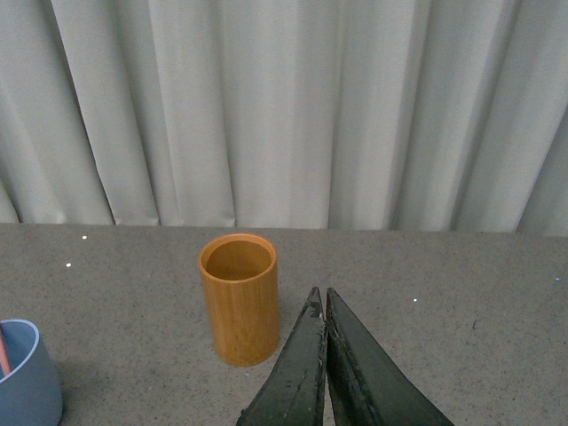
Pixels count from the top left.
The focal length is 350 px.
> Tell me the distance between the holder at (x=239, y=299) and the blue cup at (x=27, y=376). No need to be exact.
19 centimeters
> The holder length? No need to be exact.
15 centimeters
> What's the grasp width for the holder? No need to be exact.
8 centimeters
